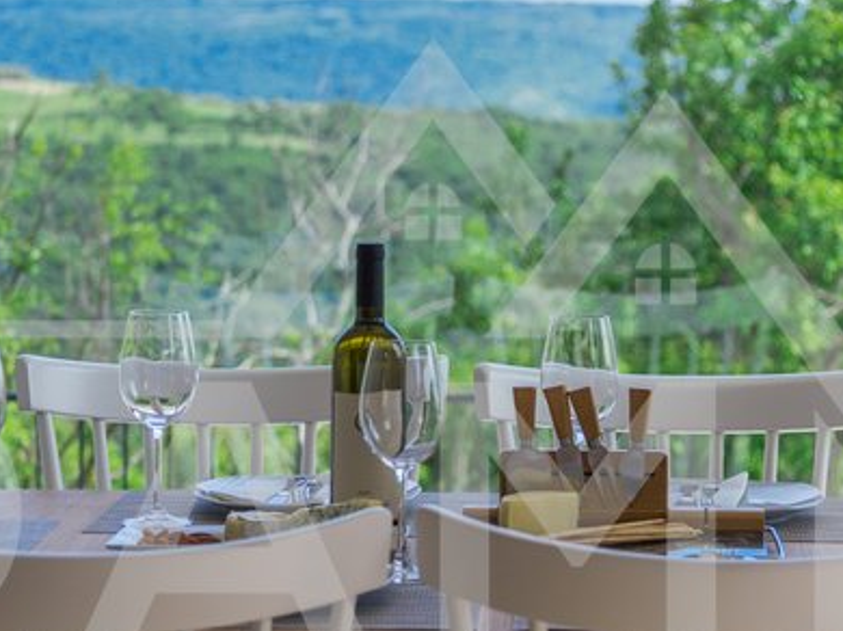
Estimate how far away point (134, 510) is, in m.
2.514
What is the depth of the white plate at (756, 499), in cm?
251.6
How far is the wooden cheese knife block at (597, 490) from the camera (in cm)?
215.0
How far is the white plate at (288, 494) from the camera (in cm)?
251.0
